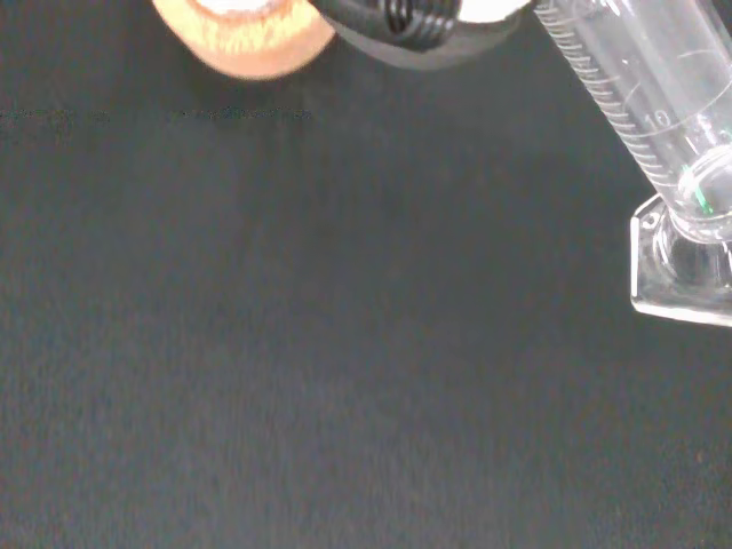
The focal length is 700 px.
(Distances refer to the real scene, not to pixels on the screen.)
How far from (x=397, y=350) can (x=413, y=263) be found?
3.8 centimetres

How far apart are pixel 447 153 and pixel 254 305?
10.7 centimetres

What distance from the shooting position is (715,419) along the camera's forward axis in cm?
29.1

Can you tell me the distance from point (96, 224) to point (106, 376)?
6.7cm

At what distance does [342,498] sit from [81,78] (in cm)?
21.7

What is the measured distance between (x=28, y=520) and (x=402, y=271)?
0.198 m

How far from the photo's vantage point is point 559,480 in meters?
0.295

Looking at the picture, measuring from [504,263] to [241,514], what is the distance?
157 millimetres

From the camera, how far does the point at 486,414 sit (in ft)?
0.978

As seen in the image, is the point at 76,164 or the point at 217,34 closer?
the point at 217,34

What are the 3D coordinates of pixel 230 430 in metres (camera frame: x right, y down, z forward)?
(-0.060, 0.068, 0.305)

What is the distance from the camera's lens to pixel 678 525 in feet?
0.954

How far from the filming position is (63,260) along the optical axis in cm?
31.2

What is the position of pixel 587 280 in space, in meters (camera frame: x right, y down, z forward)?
(0.092, 0.002, 0.296)

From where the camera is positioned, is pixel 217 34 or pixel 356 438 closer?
pixel 217 34

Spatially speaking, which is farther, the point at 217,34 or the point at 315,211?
the point at 315,211

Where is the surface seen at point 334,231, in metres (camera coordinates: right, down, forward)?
(-0.015, -0.019, 0.304)

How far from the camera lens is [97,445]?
12.18 inches

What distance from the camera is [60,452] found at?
31.0 centimetres

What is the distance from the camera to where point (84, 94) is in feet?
1.023

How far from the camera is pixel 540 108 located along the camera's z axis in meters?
0.298
